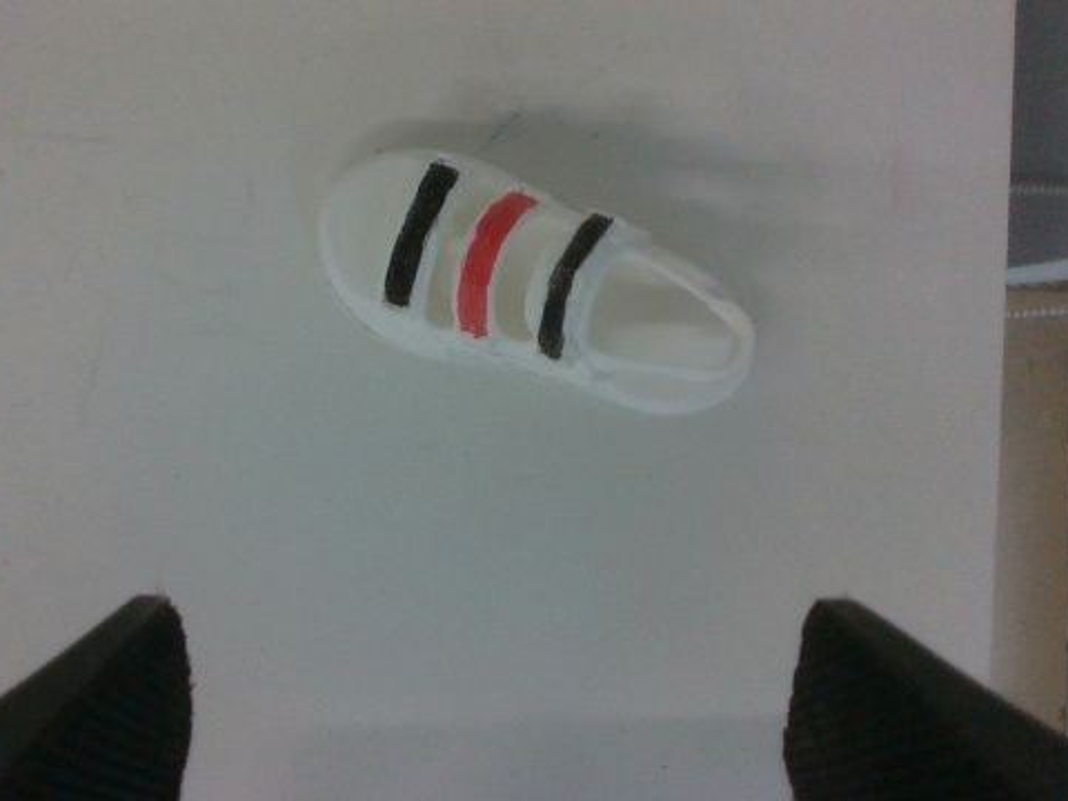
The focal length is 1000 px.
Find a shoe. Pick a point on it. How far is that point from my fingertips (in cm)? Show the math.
Where the fingertips would meet: at (485, 677), depth: about 11.9 cm
Shoe: at (528, 277), depth: about 25.6 cm
Forward = object depth - fingertip depth = 25.6 - 11.9 = 13.7 cm
Right of the fingertips: about 1.9 cm
Down from the fingertips: about -6.5 cm
Straight-line distance = sqrt(forward^2 + right^2 + down^2) = sqrt(13.7^2 + 1.9^2 + (-6.5)^2) = 15.3 cm
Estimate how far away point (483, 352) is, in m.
0.282
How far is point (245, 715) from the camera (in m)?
0.304
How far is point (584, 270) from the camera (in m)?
0.250
